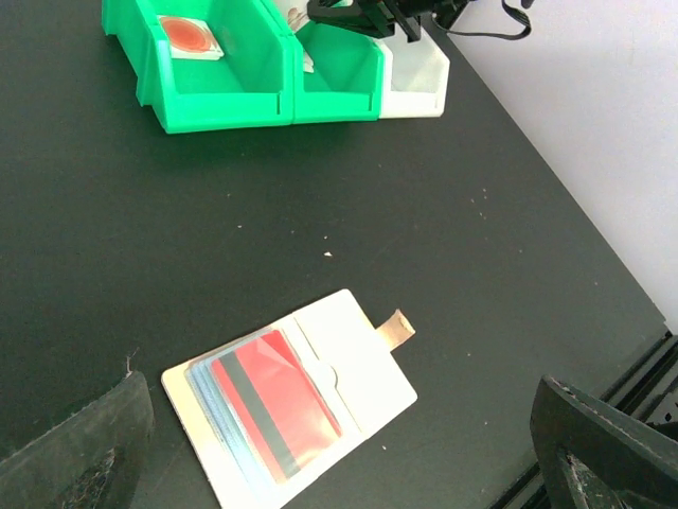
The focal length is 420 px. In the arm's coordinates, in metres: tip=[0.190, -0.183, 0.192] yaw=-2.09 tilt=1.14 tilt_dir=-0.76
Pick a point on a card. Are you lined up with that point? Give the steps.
Card: at (192, 37)
Where the gripper would land if it went straight down: (190, 491)
Error right in the image ~ -0.089 m
Error up in the image ~ 0.402 m
Image right, in the arm's axes = (cos(yaw), sin(yaw)) = (cos(-2.09), sin(-2.09)) = (-0.496, -0.868)
Image up, in the arm's axes = (-sin(yaw), cos(yaw)) = (0.868, -0.496)
Move = error right * image right + error up * image up = -0.089 * (-0.496, -0.868) + 0.402 * (0.868, -0.496) = (0.393, -0.122) m
New position = tip + move = (0.190, -0.183) + (0.393, -0.122) = (0.583, -0.305) m
Distance to move = sqrt(0.393**2 + (-0.122)**2) = 0.412 m
Lined up (within 0.02 m)? 0.412 >= 0.02, so no
